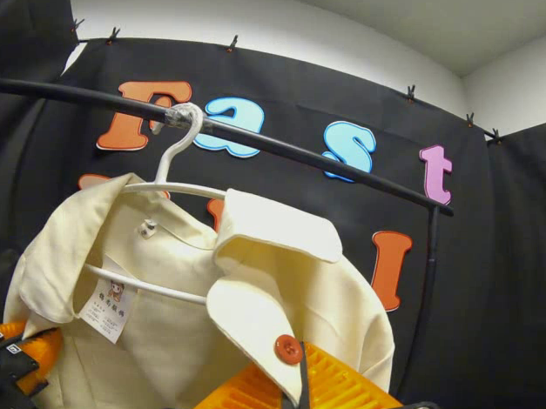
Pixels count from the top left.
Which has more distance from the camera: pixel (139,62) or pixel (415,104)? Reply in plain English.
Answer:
Pixel (415,104) is further.
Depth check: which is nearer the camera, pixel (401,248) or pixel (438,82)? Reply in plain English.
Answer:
That's pixel (401,248).
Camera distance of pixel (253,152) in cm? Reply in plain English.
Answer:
About 91.1 centimetres from the camera.
